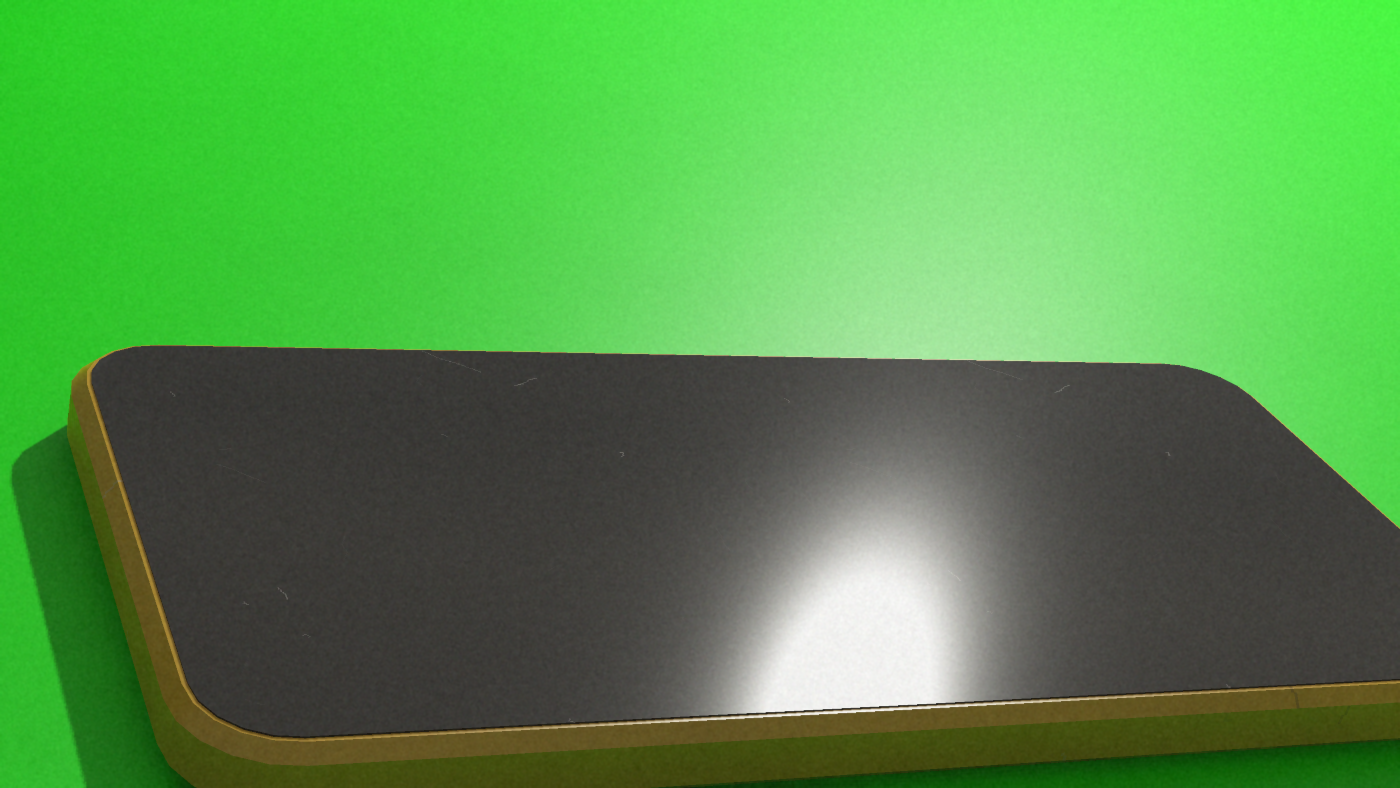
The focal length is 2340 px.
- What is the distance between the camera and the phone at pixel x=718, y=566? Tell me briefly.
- The camera is 0.248 m from the phone at pixel x=718, y=566.
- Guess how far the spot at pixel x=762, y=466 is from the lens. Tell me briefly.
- 0.270 m.
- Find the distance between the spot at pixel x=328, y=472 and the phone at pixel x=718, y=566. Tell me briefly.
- I'd say 0.042 m.
